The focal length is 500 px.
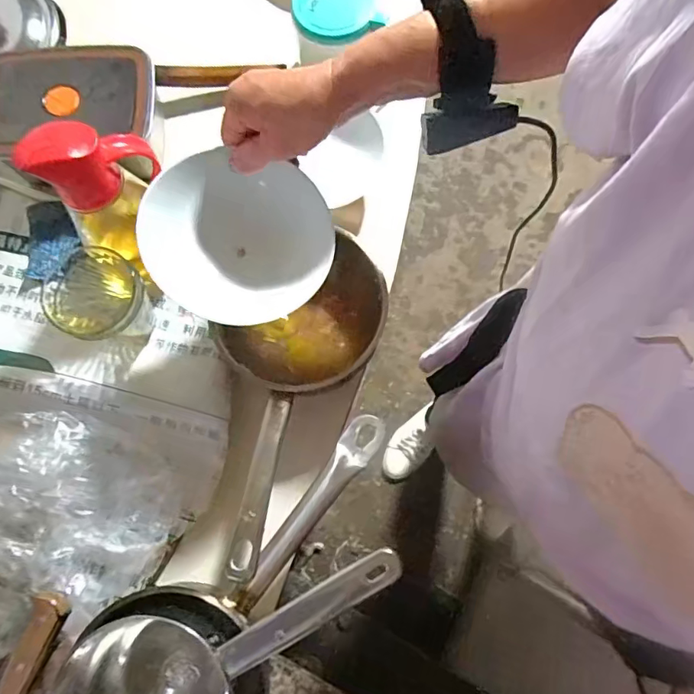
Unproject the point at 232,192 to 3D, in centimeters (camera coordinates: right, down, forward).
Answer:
(-9.6, -13.0, 42.3)

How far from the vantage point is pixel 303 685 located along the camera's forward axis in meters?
0.47

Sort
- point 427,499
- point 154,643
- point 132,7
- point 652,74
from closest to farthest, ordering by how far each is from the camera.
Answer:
point 652,74 < point 154,643 < point 132,7 < point 427,499

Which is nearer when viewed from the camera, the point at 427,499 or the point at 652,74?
the point at 652,74

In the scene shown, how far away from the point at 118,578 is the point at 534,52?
21.47 inches

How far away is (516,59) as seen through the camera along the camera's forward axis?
34.6 centimetres

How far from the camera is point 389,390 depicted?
125.6cm

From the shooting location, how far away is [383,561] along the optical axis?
1.290 ft

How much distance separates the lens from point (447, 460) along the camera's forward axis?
74.6 centimetres

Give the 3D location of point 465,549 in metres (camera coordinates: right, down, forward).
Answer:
(0.277, 0.471, 1.173)

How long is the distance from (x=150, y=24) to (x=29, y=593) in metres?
0.74

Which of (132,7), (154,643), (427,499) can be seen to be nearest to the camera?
(154,643)

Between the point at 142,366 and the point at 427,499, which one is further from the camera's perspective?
the point at 427,499

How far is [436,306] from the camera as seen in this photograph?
1.35 metres

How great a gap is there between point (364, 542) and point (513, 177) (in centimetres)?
106.5

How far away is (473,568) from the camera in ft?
3.81

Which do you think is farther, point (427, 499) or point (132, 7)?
point (427, 499)

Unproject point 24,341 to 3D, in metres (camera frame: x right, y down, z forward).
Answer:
(-0.341, -0.006, 0.532)

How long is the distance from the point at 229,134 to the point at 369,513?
0.99 meters

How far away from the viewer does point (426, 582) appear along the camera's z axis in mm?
1155

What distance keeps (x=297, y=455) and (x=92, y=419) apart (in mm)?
325

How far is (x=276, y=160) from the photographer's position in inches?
15.71

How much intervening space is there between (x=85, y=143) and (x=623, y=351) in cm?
41.0
